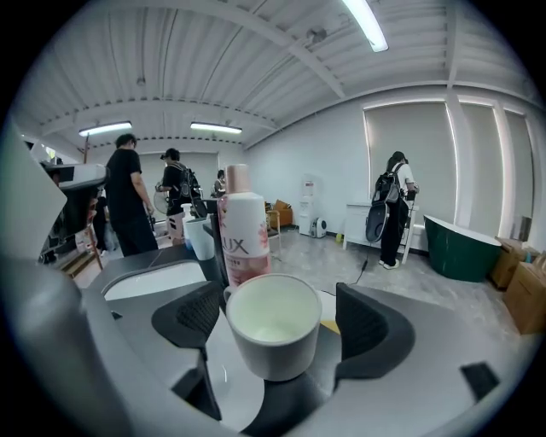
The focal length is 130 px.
Prompt: Does the photo show a pink bottle? Reply YES or NO.
Response: YES

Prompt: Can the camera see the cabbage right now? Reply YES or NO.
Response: NO

